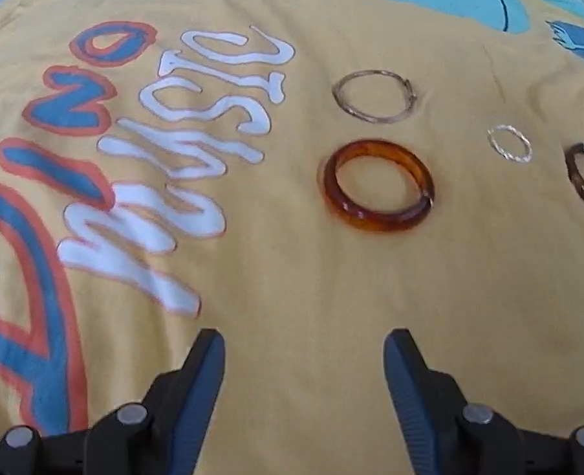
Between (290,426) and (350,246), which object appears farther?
(350,246)

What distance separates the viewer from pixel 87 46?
0.346m

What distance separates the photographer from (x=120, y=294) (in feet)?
0.659

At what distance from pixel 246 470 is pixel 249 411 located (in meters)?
0.030

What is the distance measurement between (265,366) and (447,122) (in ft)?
0.780

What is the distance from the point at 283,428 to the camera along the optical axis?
0.573 ft

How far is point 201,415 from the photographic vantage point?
0.091 m

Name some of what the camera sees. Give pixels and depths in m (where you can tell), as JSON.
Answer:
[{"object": "thin gold hoop", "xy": [375, 95]}, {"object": "yellow printed bedspread", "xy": [310, 303], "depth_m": 0.210}, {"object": "small twisted silver ring", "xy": [509, 142]}, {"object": "amber bangle", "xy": [378, 186]}]

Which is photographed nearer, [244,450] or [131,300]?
[244,450]

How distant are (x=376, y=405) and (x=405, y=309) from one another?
5.7cm

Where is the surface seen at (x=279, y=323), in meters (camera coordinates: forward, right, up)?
(0.203, -0.007, -0.045)

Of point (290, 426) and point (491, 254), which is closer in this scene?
point (290, 426)

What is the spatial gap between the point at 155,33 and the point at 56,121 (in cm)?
14.3

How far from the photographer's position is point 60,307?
19.6 cm

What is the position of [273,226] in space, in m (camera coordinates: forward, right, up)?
(0.235, -0.011, 0.007)

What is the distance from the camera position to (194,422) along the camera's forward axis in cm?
8.5

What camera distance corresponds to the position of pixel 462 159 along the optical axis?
0.278 metres

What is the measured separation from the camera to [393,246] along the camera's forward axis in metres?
0.234
